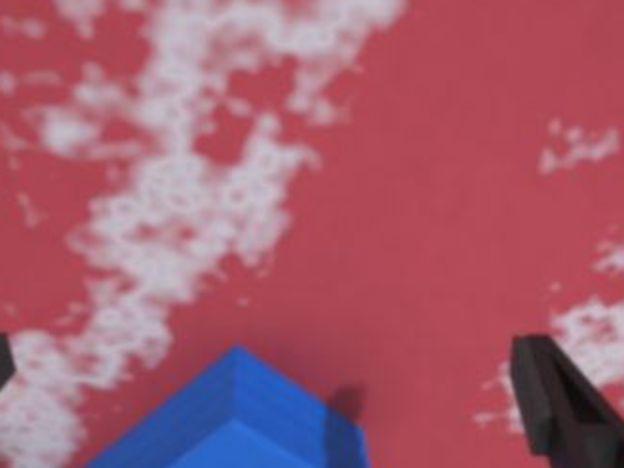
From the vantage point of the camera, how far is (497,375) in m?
0.160

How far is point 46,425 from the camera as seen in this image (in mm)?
159

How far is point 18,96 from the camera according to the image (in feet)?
0.379

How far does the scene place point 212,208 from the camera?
0.130 m

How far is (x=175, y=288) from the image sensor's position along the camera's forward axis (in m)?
0.140

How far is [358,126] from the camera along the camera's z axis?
122 mm
